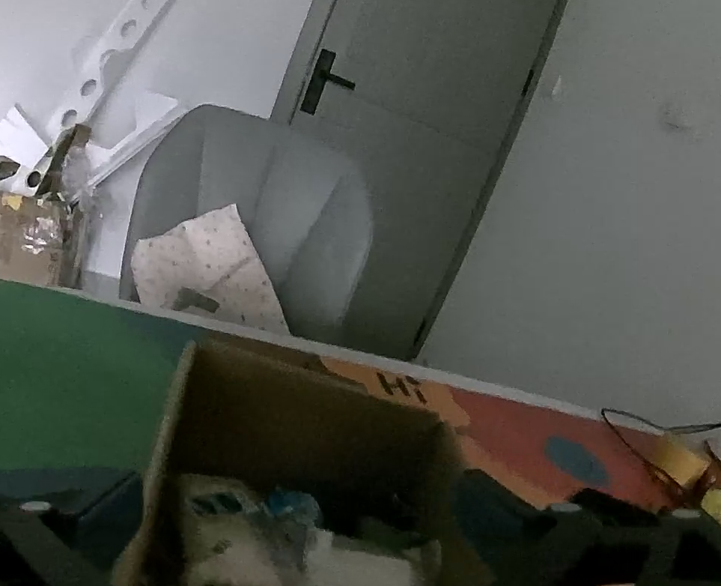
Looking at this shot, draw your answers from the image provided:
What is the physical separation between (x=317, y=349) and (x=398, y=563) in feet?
1.18

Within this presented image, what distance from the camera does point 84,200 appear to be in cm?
160.6

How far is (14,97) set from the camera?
1.57 metres

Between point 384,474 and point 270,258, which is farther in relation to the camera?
point 270,258

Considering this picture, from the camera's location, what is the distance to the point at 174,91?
1.73 m

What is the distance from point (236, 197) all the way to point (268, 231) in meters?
0.10

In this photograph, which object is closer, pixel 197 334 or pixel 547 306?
pixel 197 334

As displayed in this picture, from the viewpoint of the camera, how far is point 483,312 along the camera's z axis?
6.453ft

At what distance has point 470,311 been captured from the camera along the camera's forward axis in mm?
2052

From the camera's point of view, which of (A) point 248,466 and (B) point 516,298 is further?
(B) point 516,298

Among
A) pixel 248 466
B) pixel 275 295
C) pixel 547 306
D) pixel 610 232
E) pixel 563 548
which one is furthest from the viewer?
pixel 547 306

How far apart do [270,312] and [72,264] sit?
98.9cm

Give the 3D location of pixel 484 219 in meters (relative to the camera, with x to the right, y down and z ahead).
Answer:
(0.483, -0.286, 2.126)

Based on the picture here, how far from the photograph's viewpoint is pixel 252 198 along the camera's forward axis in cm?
111.3

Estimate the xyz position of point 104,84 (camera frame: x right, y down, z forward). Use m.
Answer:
(-0.806, -0.695, 1.588)

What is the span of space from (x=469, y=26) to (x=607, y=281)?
1076mm

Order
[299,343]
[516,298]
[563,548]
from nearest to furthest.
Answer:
[563,548]
[299,343]
[516,298]

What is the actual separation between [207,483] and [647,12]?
1824 mm

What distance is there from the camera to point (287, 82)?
5.954ft

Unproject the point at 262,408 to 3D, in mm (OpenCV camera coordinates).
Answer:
(-54, 64, 304)

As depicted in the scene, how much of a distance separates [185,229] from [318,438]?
79.2cm

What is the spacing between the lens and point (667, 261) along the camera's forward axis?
1226 mm

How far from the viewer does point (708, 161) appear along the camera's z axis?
1.15m
